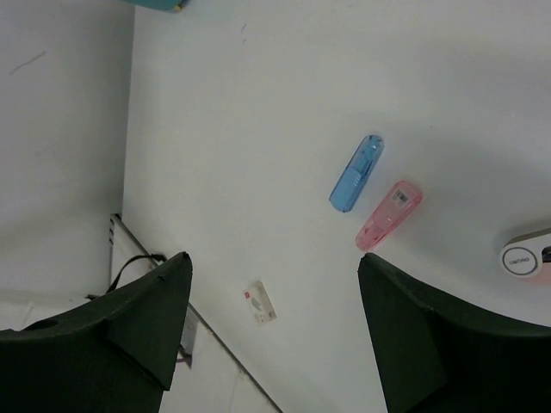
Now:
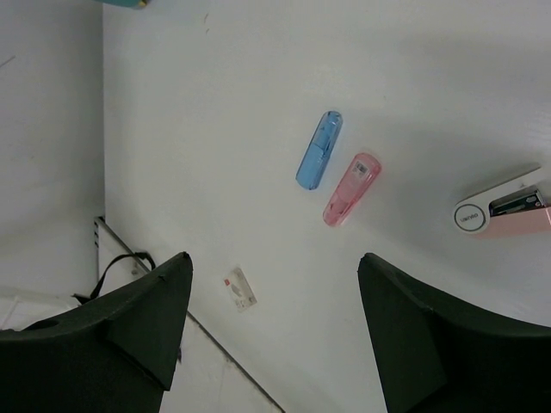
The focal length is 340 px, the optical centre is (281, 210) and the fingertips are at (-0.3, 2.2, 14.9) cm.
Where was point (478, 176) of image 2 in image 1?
[529, 218]
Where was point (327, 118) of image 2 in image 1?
[368, 142]
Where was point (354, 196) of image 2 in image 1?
[391, 224]
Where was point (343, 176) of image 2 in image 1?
[381, 203]
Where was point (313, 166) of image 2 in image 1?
[349, 189]
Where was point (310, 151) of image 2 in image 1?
[347, 173]
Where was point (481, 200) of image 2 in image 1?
[534, 245]
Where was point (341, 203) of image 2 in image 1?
[376, 229]
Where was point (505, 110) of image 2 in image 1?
out of view
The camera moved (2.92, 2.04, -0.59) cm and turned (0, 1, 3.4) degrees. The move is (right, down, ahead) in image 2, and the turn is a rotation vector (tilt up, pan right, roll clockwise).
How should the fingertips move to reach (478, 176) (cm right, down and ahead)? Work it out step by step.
Same point in image 1: (529, 218)
Lens distortion: small
Corrected for the turn = (529, 218) rotated by (0, -1, -3.4) degrees = (520, 204)
Parallax in x = 520 - 478 = 42 px
Pixels from centre = 520 - 281 = 239 px
Depth = (focal length * move right - pixels from centre * move ahead) / parallax = (340 * 2.92 - 239 * (-0.59)) / 42 = (992.8 - (-141.01)) / 42 = 1133.81 / 42 = 27.0 cm
Right of the camera = (x - centre x) * depth / focal length = (478 - 281) * 27.0 / 340 = 15.6 cm
Down from the camera = (y - centre y) * depth / focal length = (176 - 210) * 27.0 / 340 = -2.7 cm
From the fingertips = (right, down, depth) - fingertips = (15.6, -2.7, 27.0) - (-0.3, 2.2, 14.9) = (15.9, -4.9, 12.1) cm
Is that point where the fingertips would close? no
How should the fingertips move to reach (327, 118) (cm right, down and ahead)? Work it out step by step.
Same point in image 1: (368, 142)
Lens distortion: small
Corrected for the turn = (368, 142) rotated by (0, -1, -3.4) degrees = (358, 137)
Parallax in x = 358 - 327 = 31 px
Pixels from centre = 358 - 281 = 77 px
Depth = (focal length * move right - pixels from centre * move ahead) / parallax = (340 * 2.92 - 77 * (-0.59)) / 31 = (992.8 - (-45.43)) / 31 = 1038.23 / 31 = 33.5 cm
Right of the camera = (x - centre x) * depth / focal length = (327 - 281) * 33.5 / 340 = 4.5 cm
Down from the camera = (y - centre y) * depth / focal length = (118 - 210) * 33.5 / 340 = -9.1 cm
From the fingertips = (right, down, depth) - fingertips = (4.5, -9.1, 33.5) - (-0.3, 2.2, 14.9) = (4.8, -11.3, 18.6) cm
Is that point where the fingertips would close? no
